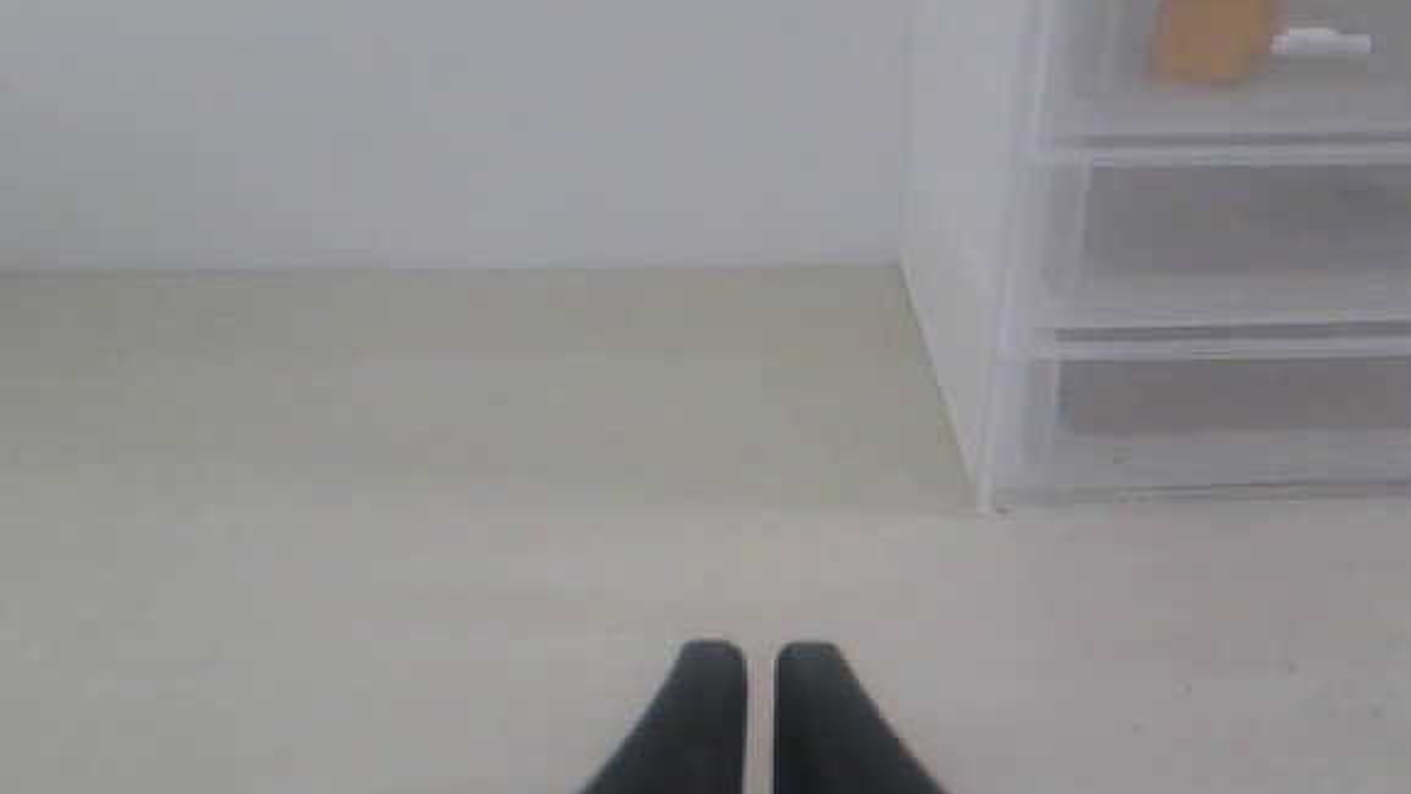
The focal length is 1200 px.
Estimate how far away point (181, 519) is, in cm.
49.3
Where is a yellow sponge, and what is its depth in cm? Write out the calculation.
Pixel: (1214, 8)
Endpoints: (1164, 2), (1278, 11)
Size in pixels = sqrt((1278 - 1164)^2 + (11 - 2)^2) = 114 px
Actual size: about 3.8 cm
Distance from the camera = focal length * actual size / size in pixels = 1200 * 3.8 / 114 = 40.0 cm
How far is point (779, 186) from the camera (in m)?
0.674
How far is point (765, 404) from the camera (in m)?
0.571
